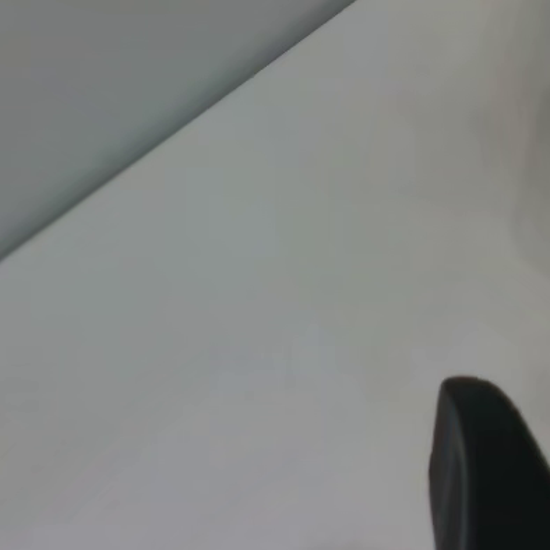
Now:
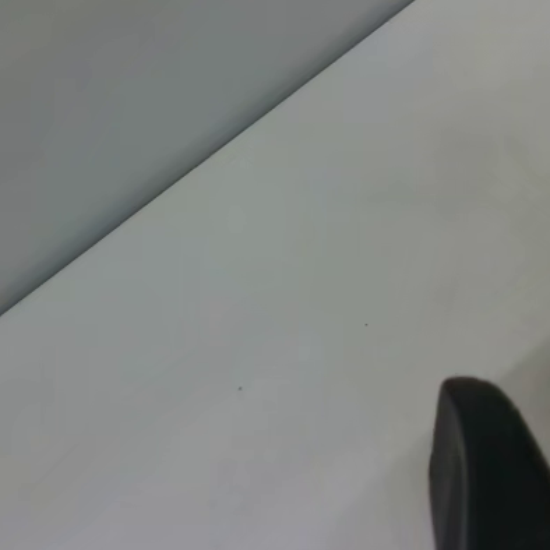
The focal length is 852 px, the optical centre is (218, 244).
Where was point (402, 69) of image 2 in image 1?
[376, 46]
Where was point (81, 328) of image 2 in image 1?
[60, 293]
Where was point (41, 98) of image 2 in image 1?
[21, 65]
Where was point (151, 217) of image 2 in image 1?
[129, 187]
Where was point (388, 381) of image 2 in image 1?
[356, 344]
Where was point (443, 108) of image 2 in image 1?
[414, 84]
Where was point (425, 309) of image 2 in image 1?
[392, 275]
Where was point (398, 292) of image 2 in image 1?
[367, 259]
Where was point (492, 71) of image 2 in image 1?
[462, 50]
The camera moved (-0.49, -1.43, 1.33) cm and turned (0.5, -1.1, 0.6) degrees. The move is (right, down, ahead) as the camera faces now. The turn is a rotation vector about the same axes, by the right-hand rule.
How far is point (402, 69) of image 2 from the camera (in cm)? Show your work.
In image 1: (376, 46)
Lens distortion: small
Corrected for the turn = (376, 46) rotated by (-0.5, 1.1, -0.6) degrees = (391, 51)
Shift in y = 51 − 69 = -18 px
Pixels from centre = 51 − 244 = -193 px
Depth = (focal length × move down − pixels from centre × move ahead) / shift = (852 × (-1.43) − (-193) × 1.33) / (-18) = (-1218.36 − (-256.69)) / (-18) = -961.67 / (-18) = 53.4 cm
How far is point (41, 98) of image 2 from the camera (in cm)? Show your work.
In image 1: (21, 65)
Lens distortion: small
Corrected for the turn = (21, 65) rotated by (-0.5, 1.1, -0.6) degrees = (37, 75)
Shift in y = 75 − 98 = -23 px
Pixels from centre = 75 − 244 = -169 px
Depth = (focal length × move down − pixels from centre × move ahead) / shift = (852 × (-1.43) − (-169) × 1.33) / (-23) = (-1218.36 − (-224.77)) / (-23) = -993.59 / (-23) = 43.2 cm
